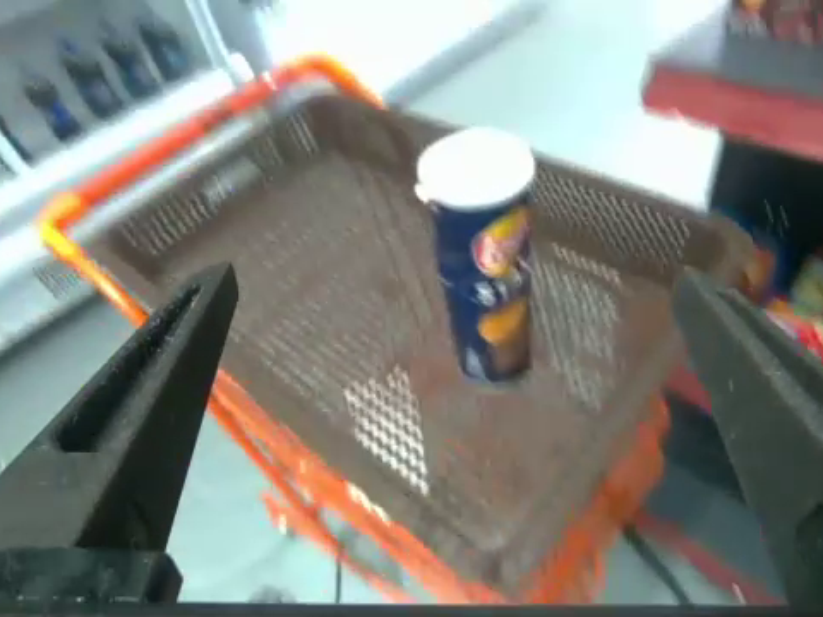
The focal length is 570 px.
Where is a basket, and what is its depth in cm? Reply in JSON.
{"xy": [472, 463], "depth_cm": 45.6}
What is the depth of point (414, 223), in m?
0.628
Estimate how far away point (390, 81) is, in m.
1.880
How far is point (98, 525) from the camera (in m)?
0.071
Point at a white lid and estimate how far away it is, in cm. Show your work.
Location: (475, 165)
Endpoints: (417, 168), (534, 168)
Size in pixels = 534 − 417 = 117 px
Physical size ≈ 7.1 cm
Depth = focal length × physical size / size in pixels = 570 × 7.1 / 117 = 34.6 cm
